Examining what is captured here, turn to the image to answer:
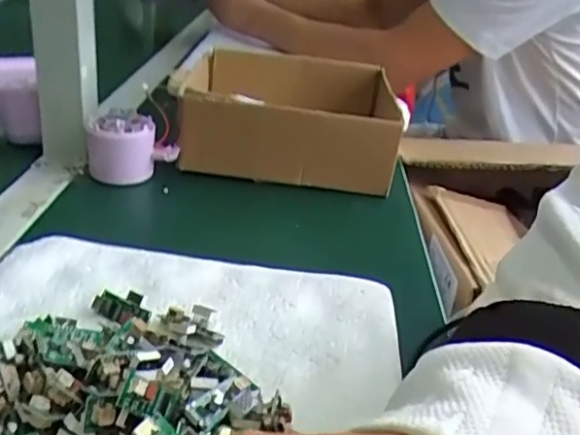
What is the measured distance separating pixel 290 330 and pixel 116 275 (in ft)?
0.391

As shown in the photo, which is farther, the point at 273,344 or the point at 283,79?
the point at 283,79

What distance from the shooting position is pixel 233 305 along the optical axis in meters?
0.377

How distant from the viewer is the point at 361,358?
0.346 m

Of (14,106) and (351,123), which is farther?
(14,106)

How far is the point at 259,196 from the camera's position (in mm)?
536

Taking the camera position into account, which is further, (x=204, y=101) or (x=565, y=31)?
(x=565, y=31)

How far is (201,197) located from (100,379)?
273 mm

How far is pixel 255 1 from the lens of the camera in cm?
89.5

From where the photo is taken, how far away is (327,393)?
0.319 m

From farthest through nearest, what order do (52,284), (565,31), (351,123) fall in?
(565,31) > (351,123) > (52,284)

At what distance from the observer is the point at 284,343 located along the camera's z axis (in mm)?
351

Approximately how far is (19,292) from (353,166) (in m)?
0.287

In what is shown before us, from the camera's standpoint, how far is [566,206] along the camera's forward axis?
0.797 ft

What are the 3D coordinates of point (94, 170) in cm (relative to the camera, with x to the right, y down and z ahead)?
(-16.6, -4.0, 52.6)

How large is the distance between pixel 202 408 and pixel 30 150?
1.361 feet

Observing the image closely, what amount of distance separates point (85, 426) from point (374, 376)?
0.152 meters

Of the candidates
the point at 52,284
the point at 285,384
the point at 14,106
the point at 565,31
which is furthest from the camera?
the point at 565,31

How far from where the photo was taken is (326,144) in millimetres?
526

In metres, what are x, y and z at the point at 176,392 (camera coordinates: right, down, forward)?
(-0.052, 0.080, 0.282)

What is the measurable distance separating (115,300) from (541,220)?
23.1cm

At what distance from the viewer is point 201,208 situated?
1.742 ft

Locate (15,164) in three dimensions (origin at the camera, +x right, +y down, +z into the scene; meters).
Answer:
(-0.268, -0.052, 0.603)
